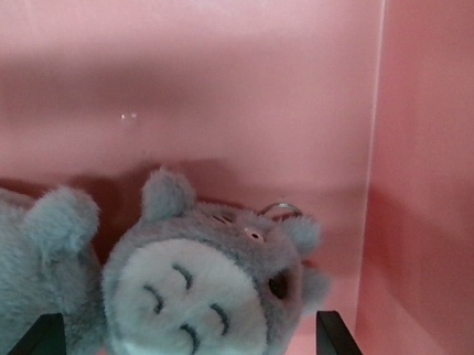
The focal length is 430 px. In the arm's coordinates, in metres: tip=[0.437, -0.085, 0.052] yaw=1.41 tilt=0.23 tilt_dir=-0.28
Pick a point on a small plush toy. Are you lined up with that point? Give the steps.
Small plush toy: at (209, 287)
Where the gripper would land: (190, 320)
Error right in the picture ≈ 0.007 m
Error up in the picture ≈ 0.018 m
Picture right, in the arm's axes = (cos(yaw), sin(yaw)) = (cos(1.41), sin(1.41)) = (0.160, 0.987)
Picture up, in the arm's axes = (-sin(yaw), cos(yaw)) = (-0.987, 0.160)
Move = error right · picture right + error up · picture up = 0.007 · (0.160, 0.987) + 0.018 · (-0.987, 0.160) = (-0.017, 0.010) m
Target = tip + move = (0.437, -0.085) + (-0.017, 0.010) = (0.420, -0.075) m
Distance to move = √((-0.017)² + 0.010²) = 0.01972 m
Lined up (within 0.02 m)? 0.01972 < 0.02, so yes
